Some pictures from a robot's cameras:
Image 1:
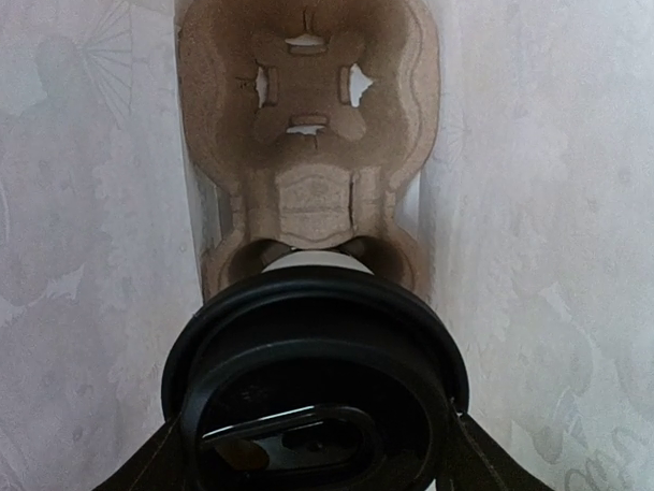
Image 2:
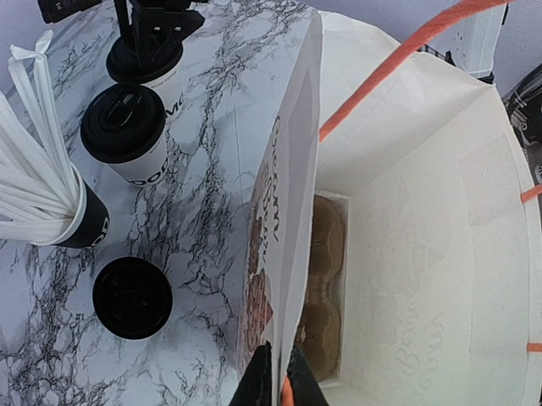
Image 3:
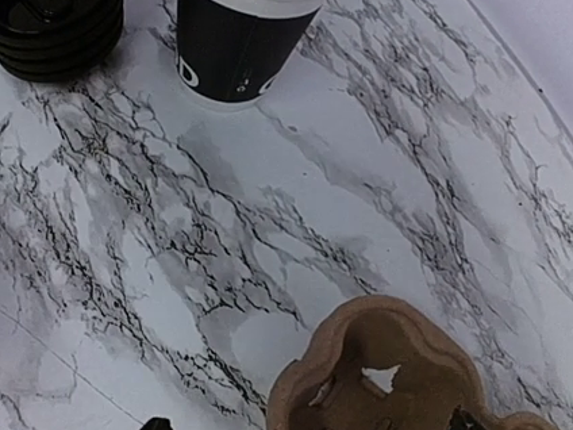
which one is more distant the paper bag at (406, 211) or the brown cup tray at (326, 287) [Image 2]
That would be the brown cup tray.
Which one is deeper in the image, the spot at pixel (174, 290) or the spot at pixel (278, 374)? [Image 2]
The spot at pixel (174, 290) lies farther out.
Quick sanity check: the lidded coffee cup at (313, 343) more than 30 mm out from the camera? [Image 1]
yep
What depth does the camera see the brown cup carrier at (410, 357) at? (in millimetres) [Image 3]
Maybe 227 mm.
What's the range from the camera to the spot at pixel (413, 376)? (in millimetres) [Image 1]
The depth is 75 mm.
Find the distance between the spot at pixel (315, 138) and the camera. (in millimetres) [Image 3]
It's about 306 mm away.
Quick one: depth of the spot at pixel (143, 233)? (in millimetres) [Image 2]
Somewhere near 322 mm.
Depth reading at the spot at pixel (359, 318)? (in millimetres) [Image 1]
About 82 mm.
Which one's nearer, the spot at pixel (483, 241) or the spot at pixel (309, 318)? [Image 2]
The spot at pixel (483, 241).
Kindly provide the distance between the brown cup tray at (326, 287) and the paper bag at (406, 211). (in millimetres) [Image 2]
Close to 128 mm.
